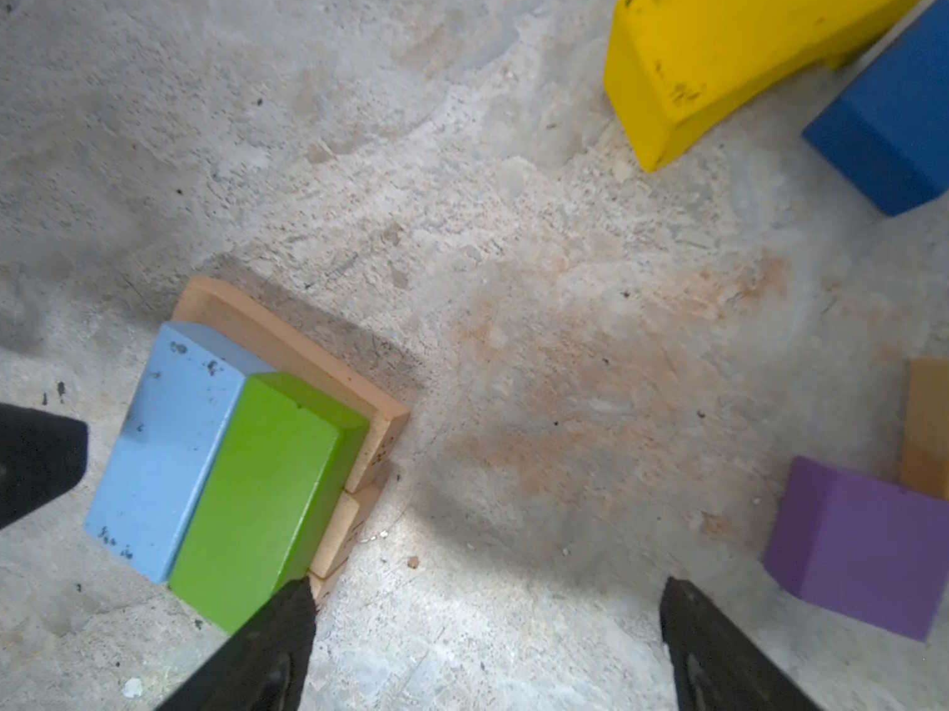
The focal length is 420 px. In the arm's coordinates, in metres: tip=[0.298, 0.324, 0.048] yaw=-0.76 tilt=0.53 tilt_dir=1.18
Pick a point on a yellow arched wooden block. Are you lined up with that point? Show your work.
Yellow arched wooden block: at (717, 27)
Where the gripper would land: (502, 550)
Gap right in the picture ~ 0.050 m
Gap up in the picture ~ 0.115 m
Picture right, in the arm's axes = (cos(yaw), sin(yaw)) = (cos(-0.76), sin(-0.76)) = (0.725, -0.689)
Picture up, in the arm's axes = (-sin(yaw), cos(yaw)) = (0.689, 0.725)
Move = gap right * picture right + gap up * picture up = 0.050 * (0.725, -0.689) + 0.115 * (0.689, 0.725) = (0.115, 0.049) m
New position = tip + move = (0.298, 0.324) + (0.115, 0.049) = (0.413, 0.373) m
Distance to move = sqrt(0.115**2 + 0.049**2) = 0.125 m
Lined up (within 0.02 m)? 0.125 >= 0.02, so no
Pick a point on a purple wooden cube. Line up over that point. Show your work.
Purple wooden cube: at (863, 543)
Where the gripper would land: (502, 550)
Gap right in the picture ~ 0.085 m
Gap up in the picture ~ 0.013 m
Picture right, in the arm's axes = (cos(yaw), sin(yaw)) = (cos(-0.76), sin(-0.76)) = (0.725, -0.689)
Picture up, in the arm's axes = (-sin(yaw), cos(yaw)) = (0.689, 0.725)
Move = gap right * picture right + gap up * picture up = 0.085 * (0.725, -0.689) + 0.013 * (0.689, 0.725) = (0.071, -0.049) m
New position = tip + move = (0.298, 0.324) + (0.071, -0.049) = (0.369, 0.275) m
Distance to move = sqrt(0.071**2 + (-0.049)**2) = 0.086 m
Lined up to begin with (within 0.02 m)? 0.086 >= 0.02, so no
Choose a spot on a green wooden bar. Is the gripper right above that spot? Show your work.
Green wooden bar: at (296, 436)
Where the gripper would land: (502, 550)
Gap right in the picture ~ -0.046 m
Gap up in the picture ~ 0.035 m
Picture right, in the arm's axes = (cos(yaw), sin(yaw)) = (cos(-0.76), sin(-0.76)) = (0.725, -0.689)
Picture up, in the arm's axes = (-sin(yaw), cos(yaw)) = (0.689, 0.725)
Move = gap right * picture right + gap up * picture up = -0.046 * (0.725, -0.689) + 0.035 * (0.689, 0.725) = (-0.009, 0.057) m
New position = tip + move = (0.298, 0.324) + (-0.009, 0.057) = (0.289, 0.381) m
Distance to move = sqrt((-0.009)**2 + 0.057**2) = 0.058 m
Lined up (within 0.02 m)? 0.058 >= 0.02, so no
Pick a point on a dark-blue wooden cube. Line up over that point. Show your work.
Dark-blue wooden cube: at (946, 92)
Where the gripper would land: (502, 550)
Gap right in the picture ~ 0.099 m
Gap up in the picture ~ 0.105 m
Picture right, in the arm's axes = (cos(yaw), sin(yaw)) = (cos(-0.76), sin(-0.76)) = (0.725, -0.689)
Picture up, in the arm's axes = (-sin(yaw), cos(yaw)) = (0.689, 0.725)
Move = gap right * picture right + gap up * picture up = 0.099 * (0.725, -0.689) + 0.105 * (0.689, 0.725) = (0.144, 0.008) m
New position = tip + move = (0.298, 0.324) + (0.144, 0.008) = (0.442, 0.332) m
Distance to move = sqrt(0.144**2 + 0.008**2) = 0.144 m
Lined up to begin with (within 0.02 m)? 0.144 >= 0.02, so no
